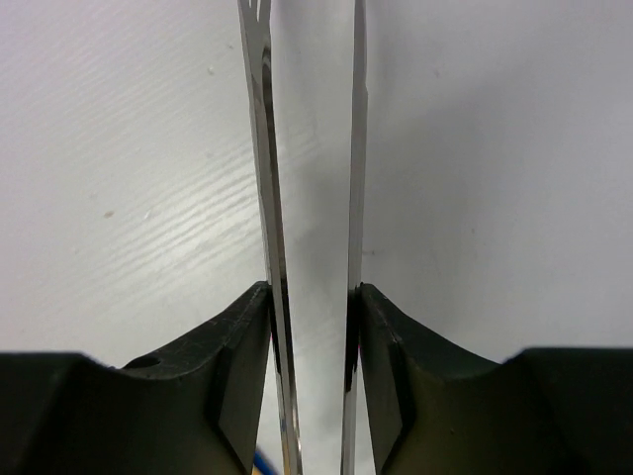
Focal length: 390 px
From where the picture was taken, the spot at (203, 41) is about 0.158 metres away.
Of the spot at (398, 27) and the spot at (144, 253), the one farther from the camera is the spot at (144, 253).
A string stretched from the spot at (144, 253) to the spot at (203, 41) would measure 0.096 metres.
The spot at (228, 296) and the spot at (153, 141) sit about 0.076 metres from each other.
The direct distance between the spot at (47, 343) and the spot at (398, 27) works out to 0.218 metres.
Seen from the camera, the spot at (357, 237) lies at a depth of 0.170 metres.
